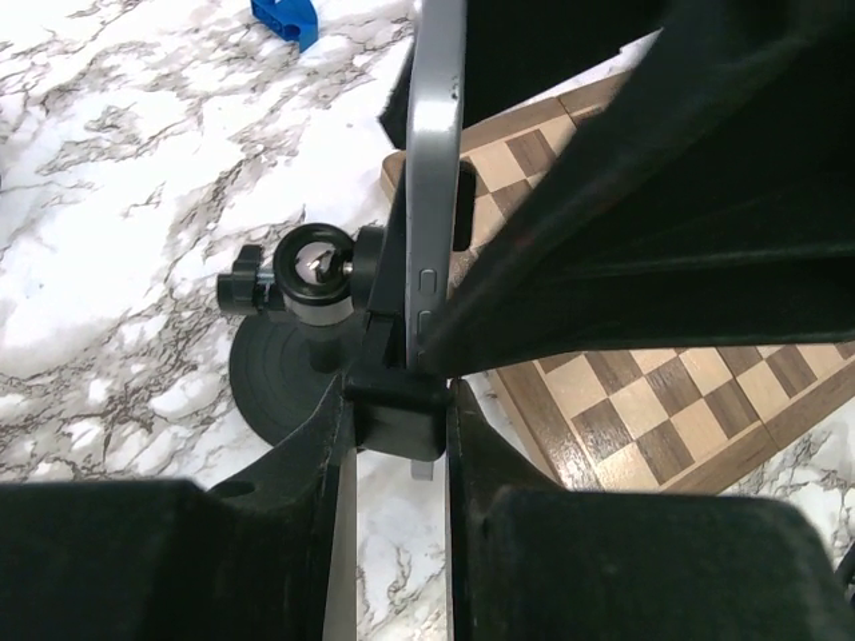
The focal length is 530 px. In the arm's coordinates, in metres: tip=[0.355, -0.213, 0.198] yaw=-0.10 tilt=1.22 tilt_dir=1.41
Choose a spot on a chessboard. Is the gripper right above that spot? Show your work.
Chessboard: pixel (641, 387)
Where the gripper would land: (408, 392)
Error right in the picture ~ 0.170 m
Error up in the picture ~ 0.042 m
Picture right, in the arm's axes = (cos(yaw), sin(yaw)) = (cos(-0.10), sin(-0.10)) = (0.995, -0.100)
Picture up, in the arm's axes = (-sin(yaw), cos(yaw)) = (0.100, 0.995)
Move = error right * picture right + error up * picture up = 0.170 * (0.995, -0.100) + 0.042 * (0.100, 0.995) = (0.173, 0.025) m
Goal = tip + move = (0.355, -0.213) + (0.173, 0.025) = (0.528, -0.188) m
Distance to move = sqrt(0.173**2 + 0.025**2) = 0.175 m
Lined up (within 0.02 m)? 0.175 >= 0.02, so no
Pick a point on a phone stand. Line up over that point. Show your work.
Phone stand: pixel (318, 274)
Where the gripper would land: (408, 392)
Error right in the picture ~ -0.028 m
Error up in the picture ~ 0.034 m
Picture right, in the arm's axes = (cos(yaw), sin(yaw)) = (cos(-0.10), sin(-0.10)) = (0.995, -0.100)
Picture up, in the arm's axes = (-sin(yaw), cos(yaw)) = (0.100, 0.995)
Move = error right * picture right + error up * picture up = -0.028 * (0.995, -0.100) + 0.034 * (0.100, 0.995) = (-0.024, 0.037) m
Goal = tip + move = (0.355, -0.213) + (-0.024, 0.037) = (0.331, -0.176) m
Distance to move = sqrt((-0.024)**2 + 0.037**2) = 0.044 m
Lined up before moving (within 0.02 m)? 0.044 >= 0.02, so no
